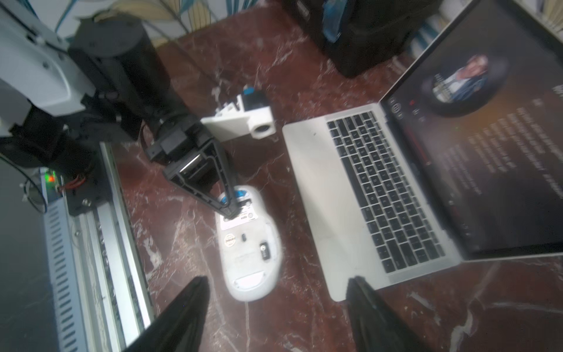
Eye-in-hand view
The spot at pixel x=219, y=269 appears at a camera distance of 328 mm.
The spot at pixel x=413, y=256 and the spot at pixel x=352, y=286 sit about 298 mm from each other.
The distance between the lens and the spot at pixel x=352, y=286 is 92 mm.
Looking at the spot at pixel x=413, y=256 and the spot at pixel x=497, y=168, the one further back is the spot at pixel x=413, y=256.
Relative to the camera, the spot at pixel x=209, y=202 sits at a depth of 214 mm.
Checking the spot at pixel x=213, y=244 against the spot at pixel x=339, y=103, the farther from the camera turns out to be the spot at pixel x=339, y=103.
